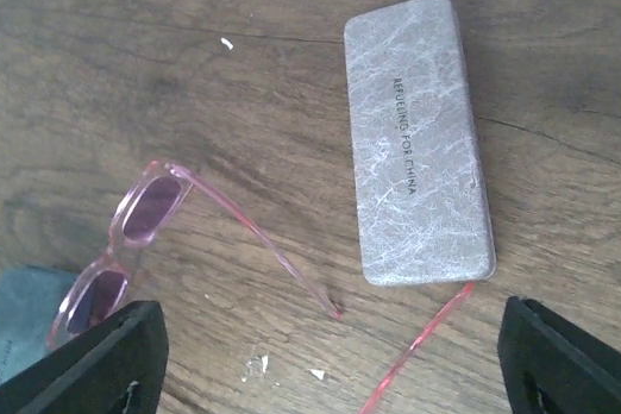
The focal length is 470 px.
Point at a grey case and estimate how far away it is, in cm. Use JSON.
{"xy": [420, 188], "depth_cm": 24.2}
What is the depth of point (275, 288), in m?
0.297
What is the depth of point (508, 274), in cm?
24.8
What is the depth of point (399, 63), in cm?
26.4
